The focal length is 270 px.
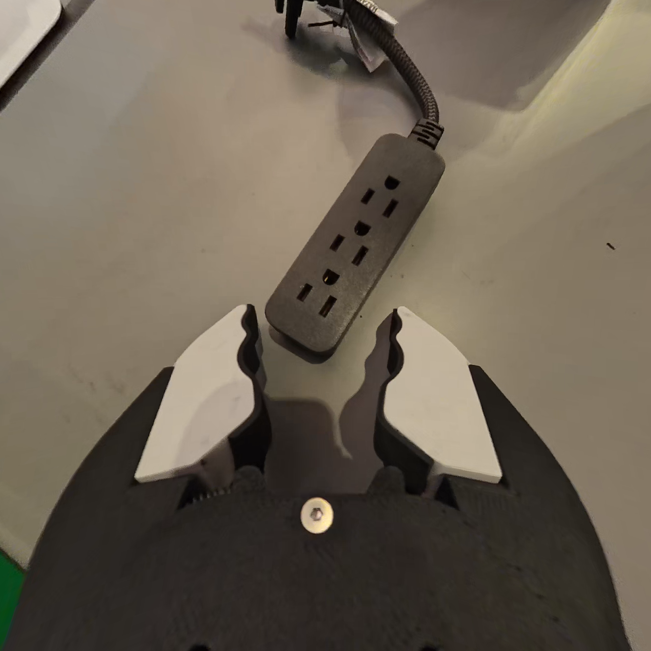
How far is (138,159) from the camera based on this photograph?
7.38 inches

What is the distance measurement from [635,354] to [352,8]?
24.5 cm

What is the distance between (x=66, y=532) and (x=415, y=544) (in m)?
0.064

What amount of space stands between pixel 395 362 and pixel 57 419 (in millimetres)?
187

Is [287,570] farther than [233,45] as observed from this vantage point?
No

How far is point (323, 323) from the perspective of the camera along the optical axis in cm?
12.5

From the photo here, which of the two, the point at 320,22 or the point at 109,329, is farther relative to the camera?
the point at 320,22

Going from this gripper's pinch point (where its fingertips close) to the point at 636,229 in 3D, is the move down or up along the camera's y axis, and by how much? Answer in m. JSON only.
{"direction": "up", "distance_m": 0.041}

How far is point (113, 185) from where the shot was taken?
0.607 ft

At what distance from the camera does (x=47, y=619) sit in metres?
0.042

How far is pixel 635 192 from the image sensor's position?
147 mm

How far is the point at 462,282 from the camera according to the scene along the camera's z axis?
147 millimetres

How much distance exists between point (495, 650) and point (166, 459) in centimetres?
6.6

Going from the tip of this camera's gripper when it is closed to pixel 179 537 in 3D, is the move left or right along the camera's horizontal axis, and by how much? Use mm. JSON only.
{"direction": "left", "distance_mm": 25}

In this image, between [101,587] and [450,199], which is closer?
[101,587]

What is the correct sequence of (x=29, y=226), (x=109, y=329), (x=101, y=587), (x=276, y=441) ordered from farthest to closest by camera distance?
(x=29, y=226) > (x=109, y=329) > (x=276, y=441) > (x=101, y=587)

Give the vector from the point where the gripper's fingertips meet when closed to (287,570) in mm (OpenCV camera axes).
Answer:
(-6, 48, -101)

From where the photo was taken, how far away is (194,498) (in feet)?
0.198

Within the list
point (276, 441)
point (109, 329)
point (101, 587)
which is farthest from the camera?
point (109, 329)

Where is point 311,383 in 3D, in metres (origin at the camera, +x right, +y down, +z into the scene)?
(-0.007, 0.030, 0.143)

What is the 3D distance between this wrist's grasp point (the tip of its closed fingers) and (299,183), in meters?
0.086

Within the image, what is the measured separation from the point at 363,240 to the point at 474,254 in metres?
0.066

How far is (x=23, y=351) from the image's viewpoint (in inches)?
6.46

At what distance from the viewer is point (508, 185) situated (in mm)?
156

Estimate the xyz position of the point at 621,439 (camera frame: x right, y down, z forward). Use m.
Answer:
(0.133, 0.051, 0.123)

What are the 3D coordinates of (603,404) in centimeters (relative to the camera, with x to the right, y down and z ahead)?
(12.9, 3.7, 12.7)

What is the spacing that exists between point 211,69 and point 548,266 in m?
0.260
